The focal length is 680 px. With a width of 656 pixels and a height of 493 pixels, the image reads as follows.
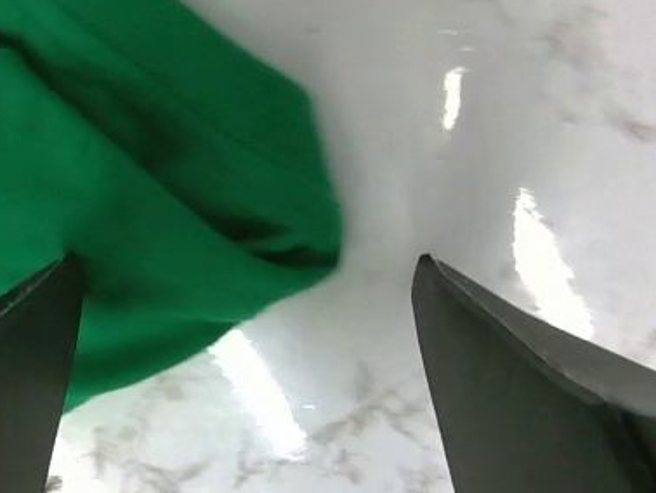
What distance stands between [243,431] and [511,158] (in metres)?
0.092

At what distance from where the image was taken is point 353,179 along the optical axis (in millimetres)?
151

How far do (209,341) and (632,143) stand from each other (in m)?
0.103

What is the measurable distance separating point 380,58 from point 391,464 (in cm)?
9.7

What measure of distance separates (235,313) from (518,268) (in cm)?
6.4

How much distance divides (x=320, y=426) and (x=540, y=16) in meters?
0.106

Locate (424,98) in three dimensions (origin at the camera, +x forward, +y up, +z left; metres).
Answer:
(0.145, 0.032, -0.020)

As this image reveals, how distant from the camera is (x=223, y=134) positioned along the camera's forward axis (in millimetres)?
145

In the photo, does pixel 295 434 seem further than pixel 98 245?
Yes

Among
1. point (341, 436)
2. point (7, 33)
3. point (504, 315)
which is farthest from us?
point (341, 436)

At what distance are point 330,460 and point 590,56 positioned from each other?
110mm

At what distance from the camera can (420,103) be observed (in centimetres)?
14.5

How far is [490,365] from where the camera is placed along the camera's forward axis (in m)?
0.110

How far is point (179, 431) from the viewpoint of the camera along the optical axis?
17.4 cm

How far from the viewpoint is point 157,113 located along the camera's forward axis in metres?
0.144

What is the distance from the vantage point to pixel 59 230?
149 mm

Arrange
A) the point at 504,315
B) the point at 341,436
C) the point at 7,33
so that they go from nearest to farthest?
the point at 504,315
the point at 7,33
the point at 341,436

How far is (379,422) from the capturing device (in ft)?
0.555

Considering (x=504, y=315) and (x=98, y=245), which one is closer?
(x=504, y=315)

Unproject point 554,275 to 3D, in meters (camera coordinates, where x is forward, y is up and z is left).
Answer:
(0.155, -0.006, -0.049)

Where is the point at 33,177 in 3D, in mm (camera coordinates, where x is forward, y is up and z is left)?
(147, 15, 66)

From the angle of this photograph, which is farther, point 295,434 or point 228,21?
point 295,434

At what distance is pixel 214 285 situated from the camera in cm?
15.3
